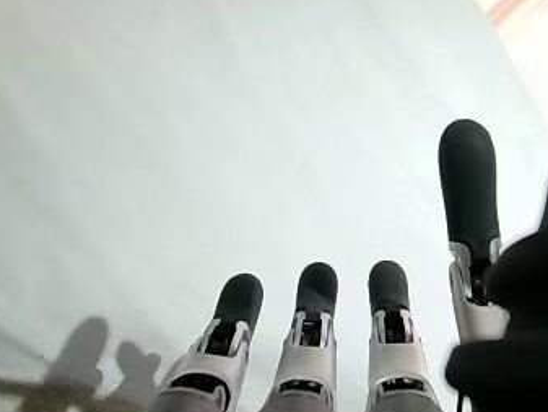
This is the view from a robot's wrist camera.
Answer this for the image: the duvet at (127, 132) closer to the camera than the spot at pixel (113, 311)? (yes/no)

no

Compute the norm of the vector from the spot at pixel (113, 311) to the duvet at (127, 132). (in millimeters) A rough figure will do.

Just about 120 millimeters.

How far is the spot at pixel (348, 212) from me, looking through this camera, in millimeters? A rough figure will do.

I'd say 420 millimeters.

What depth does the camera see the spot at pixel (415, 266) at, in millimeters? A rough figure will do.

It's about 432 millimeters away.

How far is the spot at pixel (501, 121) from me, looking through this camera, in millimeters? A rough figure will do.

About 725 millimeters from the camera.

How far from the camera would you say the spot at pixel (116, 186) is, in millimeters? A rough figure will do.

328 millimeters, roughly.

